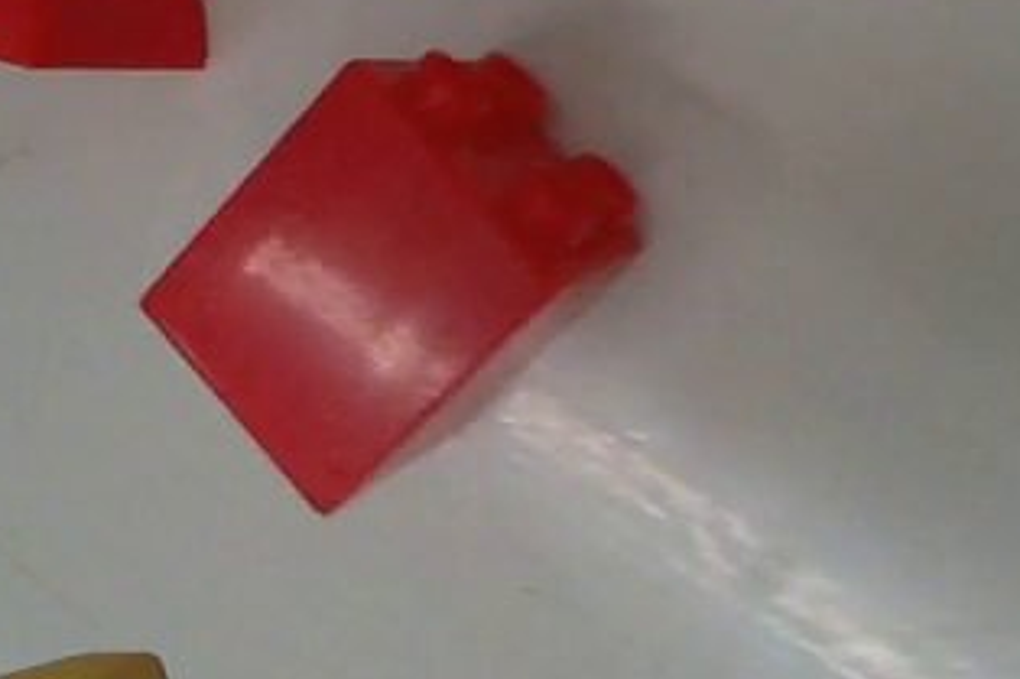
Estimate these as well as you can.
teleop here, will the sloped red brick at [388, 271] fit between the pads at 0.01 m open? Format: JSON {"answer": false}
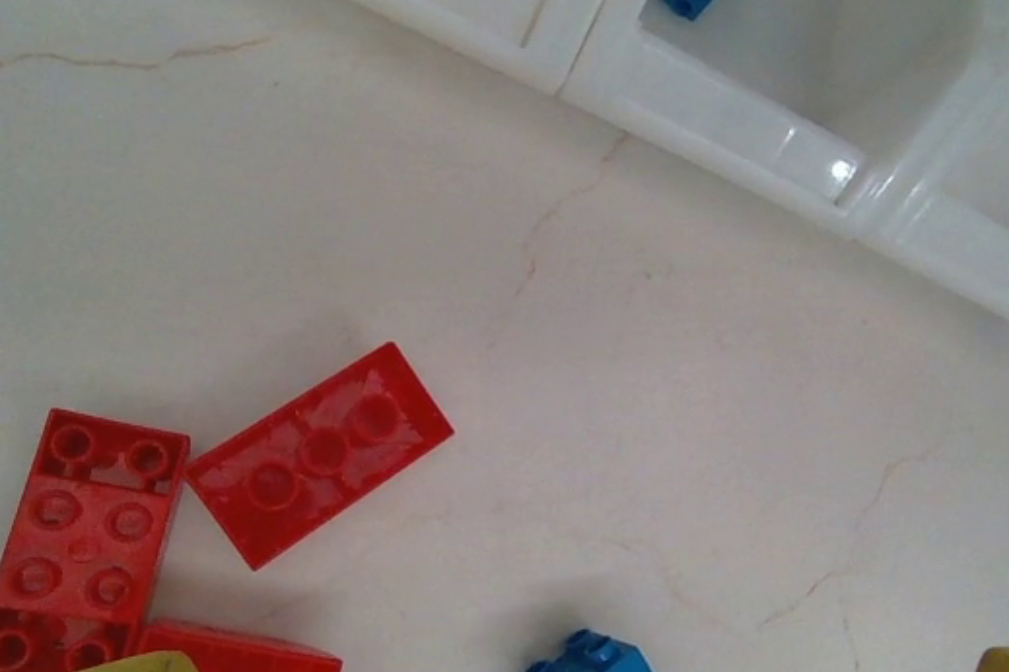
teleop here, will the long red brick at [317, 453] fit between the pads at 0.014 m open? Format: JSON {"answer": false}
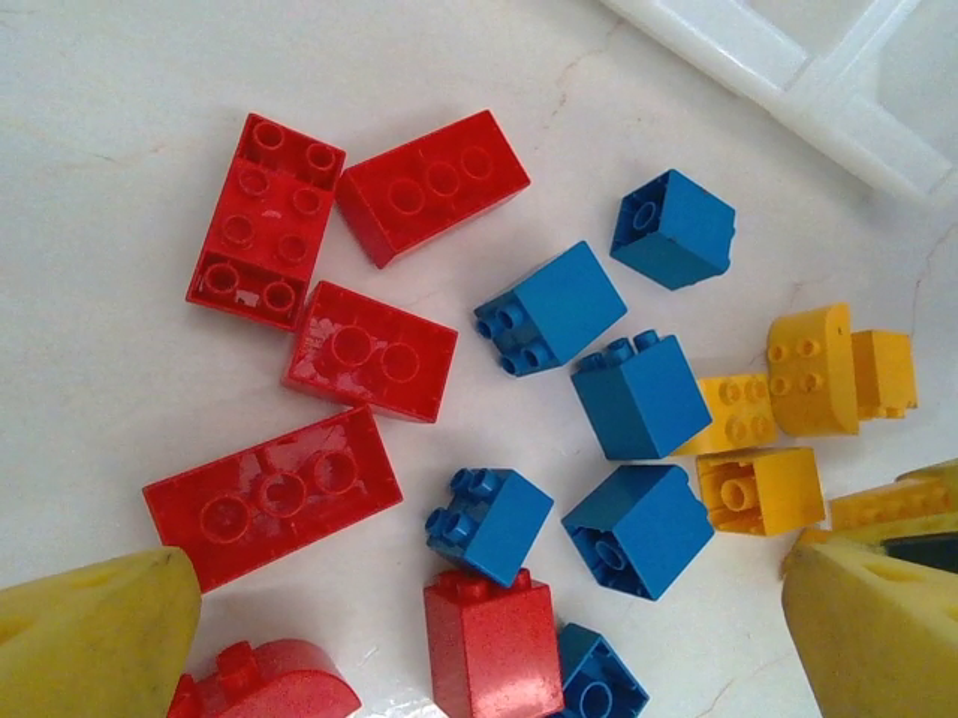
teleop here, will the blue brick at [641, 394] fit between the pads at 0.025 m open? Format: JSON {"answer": false}
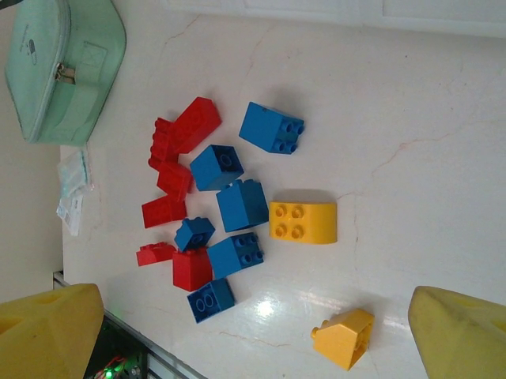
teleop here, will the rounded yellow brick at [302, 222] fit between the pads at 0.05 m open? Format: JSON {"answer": true}
